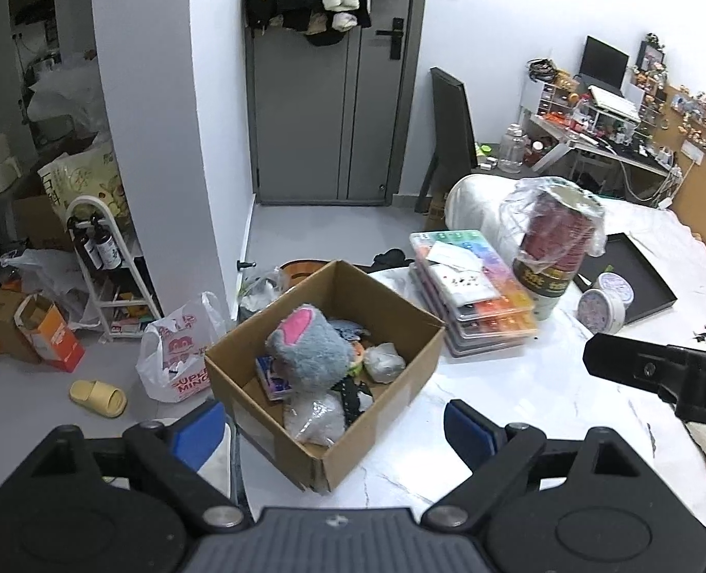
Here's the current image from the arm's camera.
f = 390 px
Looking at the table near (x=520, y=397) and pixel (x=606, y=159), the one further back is pixel (x=606, y=159).
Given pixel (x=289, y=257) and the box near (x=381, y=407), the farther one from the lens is pixel (x=289, y=257).
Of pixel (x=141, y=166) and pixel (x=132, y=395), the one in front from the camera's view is pixel (x=141, y=166).
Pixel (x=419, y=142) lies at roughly 189.3 cm from the camera.
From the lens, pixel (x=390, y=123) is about 181.0 cm away.
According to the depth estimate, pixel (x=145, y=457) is 7.1 cm from the camera.
